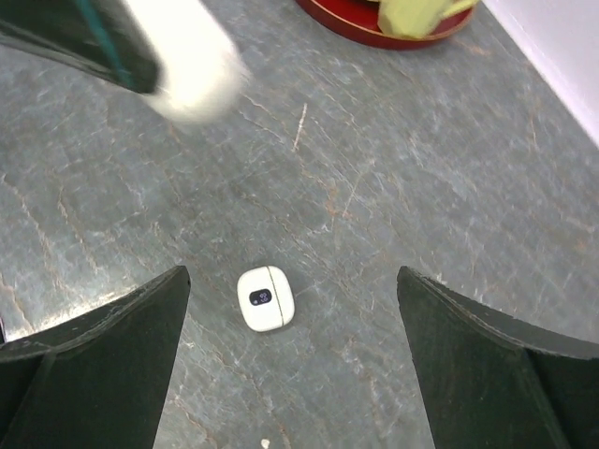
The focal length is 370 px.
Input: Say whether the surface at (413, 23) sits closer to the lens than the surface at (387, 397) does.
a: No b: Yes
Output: a
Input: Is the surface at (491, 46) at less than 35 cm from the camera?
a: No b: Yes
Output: a
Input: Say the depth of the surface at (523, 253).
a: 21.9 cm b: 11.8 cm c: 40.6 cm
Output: c
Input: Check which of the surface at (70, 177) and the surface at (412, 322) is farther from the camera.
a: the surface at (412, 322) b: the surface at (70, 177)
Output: b
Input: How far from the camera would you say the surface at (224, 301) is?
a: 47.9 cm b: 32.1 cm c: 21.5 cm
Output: b
